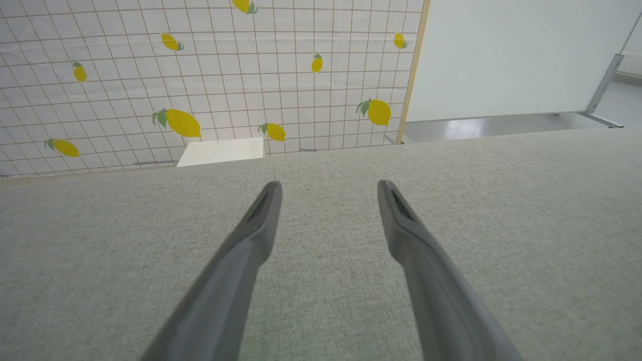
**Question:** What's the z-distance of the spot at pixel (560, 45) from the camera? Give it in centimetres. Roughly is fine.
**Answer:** 101 cm

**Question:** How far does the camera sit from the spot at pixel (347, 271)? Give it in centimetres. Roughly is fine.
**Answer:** 15 cm

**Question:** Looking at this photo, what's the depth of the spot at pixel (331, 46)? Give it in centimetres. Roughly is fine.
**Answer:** 67 cm

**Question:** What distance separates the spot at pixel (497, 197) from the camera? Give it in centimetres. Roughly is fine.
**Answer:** 21 cm

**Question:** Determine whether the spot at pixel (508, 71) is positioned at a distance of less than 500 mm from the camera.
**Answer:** no

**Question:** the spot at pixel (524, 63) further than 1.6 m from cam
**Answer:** no

